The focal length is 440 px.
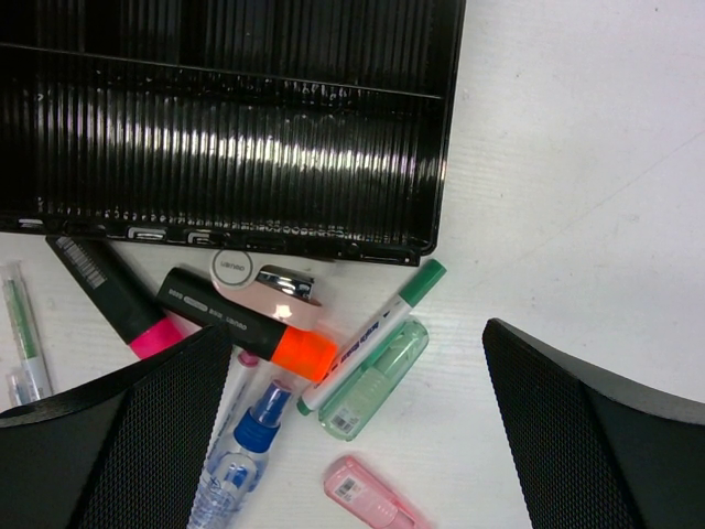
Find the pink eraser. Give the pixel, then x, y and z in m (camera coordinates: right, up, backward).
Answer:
(369, 497), at (0.005, -0.141, -0.268)

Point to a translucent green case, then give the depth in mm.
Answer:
(375, 380), 257 mm

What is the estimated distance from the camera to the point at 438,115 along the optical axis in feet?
0.676

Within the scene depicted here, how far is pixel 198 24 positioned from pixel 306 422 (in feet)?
0.762

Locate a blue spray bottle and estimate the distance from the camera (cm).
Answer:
(237, 464), 24.5 cm

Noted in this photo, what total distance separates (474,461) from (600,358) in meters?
0.107

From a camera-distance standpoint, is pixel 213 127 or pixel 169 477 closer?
pixel 169 477

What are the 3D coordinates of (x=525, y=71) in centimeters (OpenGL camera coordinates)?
(9.6, 11.7, -25.0)

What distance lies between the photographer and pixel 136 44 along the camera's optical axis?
0.220m

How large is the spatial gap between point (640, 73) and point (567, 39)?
50 mm

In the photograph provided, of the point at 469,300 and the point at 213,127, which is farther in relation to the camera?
the point at 469,300

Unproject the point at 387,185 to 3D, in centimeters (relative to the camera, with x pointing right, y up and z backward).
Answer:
(1.5, 4.8, -24.5)

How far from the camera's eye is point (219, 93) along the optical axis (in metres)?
0.224

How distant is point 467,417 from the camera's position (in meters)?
0.279

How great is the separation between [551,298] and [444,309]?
0.069 m

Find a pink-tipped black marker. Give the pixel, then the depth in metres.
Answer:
(111,291), 0.234 metres

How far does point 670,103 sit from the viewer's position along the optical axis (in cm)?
26.1

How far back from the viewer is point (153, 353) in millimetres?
240

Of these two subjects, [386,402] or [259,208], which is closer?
[259,208]

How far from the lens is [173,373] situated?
103 millimetres

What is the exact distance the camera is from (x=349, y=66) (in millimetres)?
233

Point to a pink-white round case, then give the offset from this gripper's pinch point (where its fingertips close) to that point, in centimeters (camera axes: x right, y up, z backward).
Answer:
[266,282], offset (-5.0, 1.2, -8.3)

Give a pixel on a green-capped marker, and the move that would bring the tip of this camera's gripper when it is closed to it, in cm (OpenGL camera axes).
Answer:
(375, 332), offset (0.9, -1.8, -10.7)
